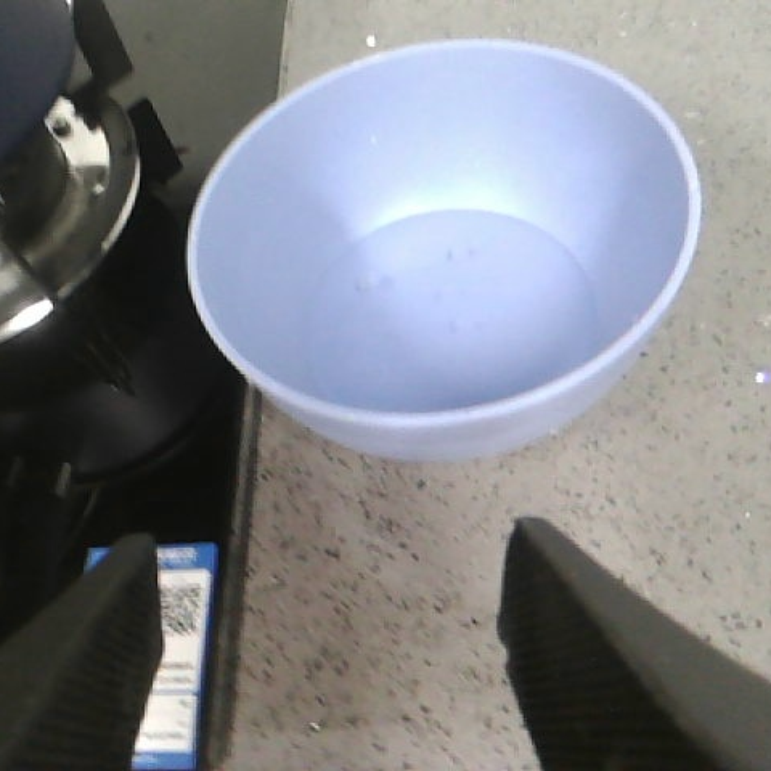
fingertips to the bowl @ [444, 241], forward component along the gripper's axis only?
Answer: 8.2 inches
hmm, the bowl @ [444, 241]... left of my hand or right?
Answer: right
